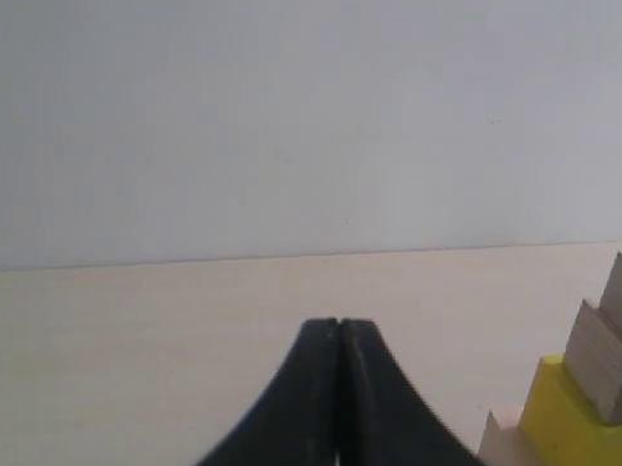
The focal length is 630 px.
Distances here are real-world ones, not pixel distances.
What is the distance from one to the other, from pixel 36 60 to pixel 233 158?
0.640ft

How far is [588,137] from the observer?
71.9 centimetres

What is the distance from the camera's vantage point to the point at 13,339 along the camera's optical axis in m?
0.571

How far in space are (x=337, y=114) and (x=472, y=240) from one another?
0.248 meters

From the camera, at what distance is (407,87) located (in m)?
0.639

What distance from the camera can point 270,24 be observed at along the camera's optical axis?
1.896 ft

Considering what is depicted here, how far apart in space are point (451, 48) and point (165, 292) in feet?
1.244

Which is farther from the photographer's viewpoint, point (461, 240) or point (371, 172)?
point (461, 240)

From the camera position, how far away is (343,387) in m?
0.098

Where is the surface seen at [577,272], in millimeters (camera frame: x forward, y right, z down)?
(742, 317, 46)

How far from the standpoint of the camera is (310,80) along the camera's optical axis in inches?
24.12

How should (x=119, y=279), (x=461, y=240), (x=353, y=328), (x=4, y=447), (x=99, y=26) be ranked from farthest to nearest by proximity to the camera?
(x=461, y=240) > (x=119, y=279) > (x=99, y=26) > (x=4, y=447) > (x=353, y=328)

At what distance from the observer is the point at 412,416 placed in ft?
0.275

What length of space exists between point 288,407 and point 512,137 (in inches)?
26.22

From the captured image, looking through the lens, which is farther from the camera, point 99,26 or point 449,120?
point 449,120

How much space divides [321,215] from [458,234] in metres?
0.176

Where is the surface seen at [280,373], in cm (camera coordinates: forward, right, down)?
(9.5, -0.4, 2.1)

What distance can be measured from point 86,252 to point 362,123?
0.314 m

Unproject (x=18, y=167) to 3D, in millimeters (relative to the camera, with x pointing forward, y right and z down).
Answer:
(601, -272, -62)

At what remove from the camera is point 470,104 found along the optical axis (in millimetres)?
664

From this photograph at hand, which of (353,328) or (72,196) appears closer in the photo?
(353,328)

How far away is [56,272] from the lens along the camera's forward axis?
659 mm

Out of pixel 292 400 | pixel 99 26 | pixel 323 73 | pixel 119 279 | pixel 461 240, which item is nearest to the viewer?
pixel 292 400
